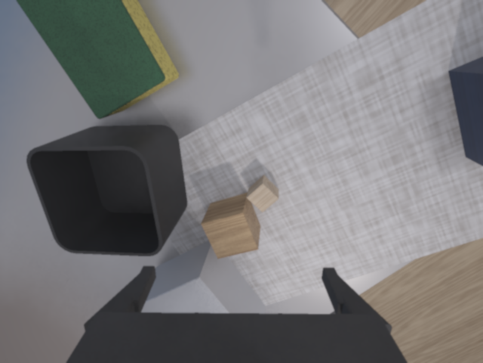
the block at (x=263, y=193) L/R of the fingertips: right
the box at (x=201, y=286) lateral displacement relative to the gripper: 1.4in left
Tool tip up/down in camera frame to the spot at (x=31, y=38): up
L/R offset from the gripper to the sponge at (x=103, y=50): 4.1in left
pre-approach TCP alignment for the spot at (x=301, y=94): 2.1in right, 3.7in up
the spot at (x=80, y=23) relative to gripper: 4.7in left, 5.7in up, 3.9in forward
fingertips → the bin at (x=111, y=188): 8.1in
